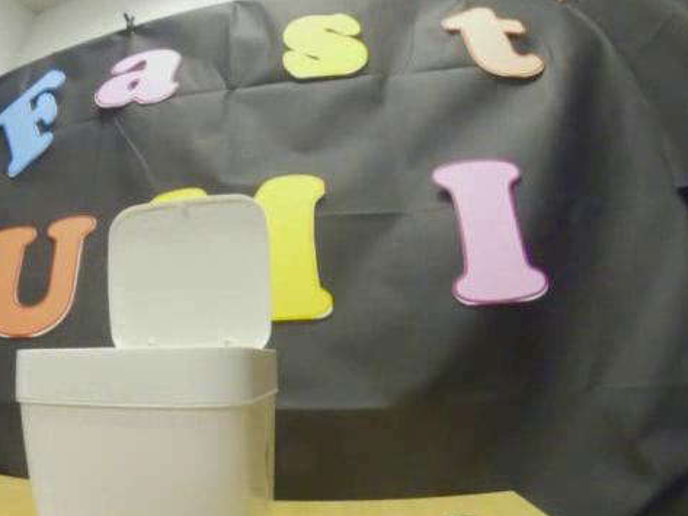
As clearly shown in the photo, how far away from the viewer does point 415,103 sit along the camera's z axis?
2.995 feet

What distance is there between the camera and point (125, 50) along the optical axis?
111.3cm

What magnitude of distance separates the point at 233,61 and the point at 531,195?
75.7 cm

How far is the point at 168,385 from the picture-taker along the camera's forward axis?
28.6 cm

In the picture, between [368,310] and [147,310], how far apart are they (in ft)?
1.289

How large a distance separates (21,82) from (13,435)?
122.9 cm

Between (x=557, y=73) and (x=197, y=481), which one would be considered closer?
(x=197, y=481)

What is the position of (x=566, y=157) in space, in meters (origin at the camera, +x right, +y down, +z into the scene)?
(0.424, -0.238, 0.802)

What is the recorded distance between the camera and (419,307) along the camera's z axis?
0.762 metres

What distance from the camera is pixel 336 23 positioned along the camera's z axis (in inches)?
40.60

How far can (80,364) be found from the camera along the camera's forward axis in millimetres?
285

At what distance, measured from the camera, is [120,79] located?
1.061 meters

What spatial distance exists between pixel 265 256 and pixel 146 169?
1.958 ft

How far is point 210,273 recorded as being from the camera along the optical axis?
1.609 ft

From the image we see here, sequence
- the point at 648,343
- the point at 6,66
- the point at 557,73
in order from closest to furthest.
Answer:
the point at 648,343 < the point at 557,73 < the point at 6,66

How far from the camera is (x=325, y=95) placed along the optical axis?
0.956m

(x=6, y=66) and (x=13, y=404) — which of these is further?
(x=6, y=66)

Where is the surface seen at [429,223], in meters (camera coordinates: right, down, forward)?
(0.152, -0.074, 0.814)

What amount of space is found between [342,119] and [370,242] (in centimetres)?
31.7

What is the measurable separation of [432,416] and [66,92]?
1304mm

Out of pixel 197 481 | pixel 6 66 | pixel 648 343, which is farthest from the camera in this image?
pixel 6 66

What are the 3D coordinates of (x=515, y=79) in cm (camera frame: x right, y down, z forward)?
(36.9, -44.8, 87.6)

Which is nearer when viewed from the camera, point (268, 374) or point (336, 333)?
point (268, 374)
